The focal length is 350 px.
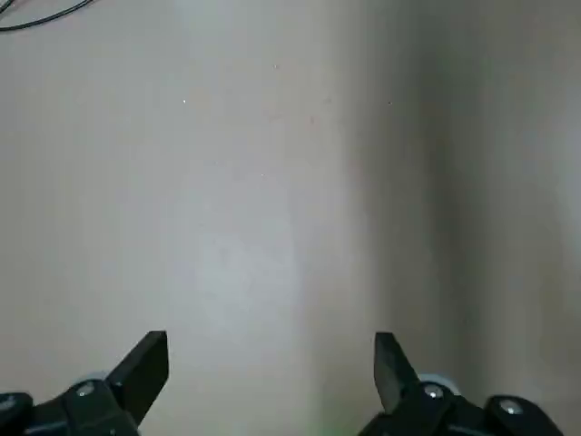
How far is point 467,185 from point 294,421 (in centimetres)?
52.5

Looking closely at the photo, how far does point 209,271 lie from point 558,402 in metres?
0.672

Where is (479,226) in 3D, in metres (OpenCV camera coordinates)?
(0.317, 0.006, 0.591)

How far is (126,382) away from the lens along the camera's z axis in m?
0.108

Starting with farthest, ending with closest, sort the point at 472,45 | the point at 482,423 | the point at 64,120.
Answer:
the point at 64,120 > the point at 472,45 > the point at 482,423

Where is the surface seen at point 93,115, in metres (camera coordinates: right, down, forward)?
(-0.333, -0.179, 0.584)

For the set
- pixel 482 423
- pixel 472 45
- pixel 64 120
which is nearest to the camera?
pixel 482 423

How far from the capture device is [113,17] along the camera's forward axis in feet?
1.834

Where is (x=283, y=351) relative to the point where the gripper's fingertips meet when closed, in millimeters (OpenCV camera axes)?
(-7, 183, 481)

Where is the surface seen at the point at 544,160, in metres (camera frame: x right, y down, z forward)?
(0.413, -0.103, 0.571)

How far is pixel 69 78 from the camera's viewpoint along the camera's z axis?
57.6cm

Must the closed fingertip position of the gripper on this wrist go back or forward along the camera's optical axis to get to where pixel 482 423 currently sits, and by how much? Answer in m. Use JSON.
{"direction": "back", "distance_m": 0.065}

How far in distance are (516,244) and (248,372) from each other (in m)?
0.523

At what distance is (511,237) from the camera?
0.592 m

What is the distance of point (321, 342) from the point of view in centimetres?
63.2

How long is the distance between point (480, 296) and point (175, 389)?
0.579 meters

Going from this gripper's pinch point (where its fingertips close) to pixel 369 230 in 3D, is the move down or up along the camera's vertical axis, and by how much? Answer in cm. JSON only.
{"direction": "up", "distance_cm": 3.8}

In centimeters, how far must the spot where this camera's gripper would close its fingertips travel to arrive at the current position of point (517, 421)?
9.6

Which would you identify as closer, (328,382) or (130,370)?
(130,370)

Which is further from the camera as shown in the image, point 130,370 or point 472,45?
point 472,45

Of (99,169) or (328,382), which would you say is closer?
(99,169)

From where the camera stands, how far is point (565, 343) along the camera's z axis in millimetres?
616

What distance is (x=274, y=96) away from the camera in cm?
57.0

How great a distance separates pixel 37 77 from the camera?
577 mm

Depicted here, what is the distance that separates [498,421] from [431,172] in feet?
1.782

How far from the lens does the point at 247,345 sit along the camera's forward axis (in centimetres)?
63.8

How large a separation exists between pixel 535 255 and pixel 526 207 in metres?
0.085
